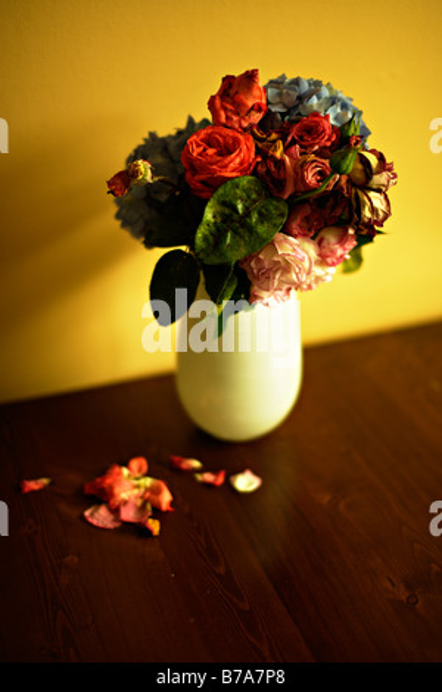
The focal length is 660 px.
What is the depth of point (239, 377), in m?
1.01
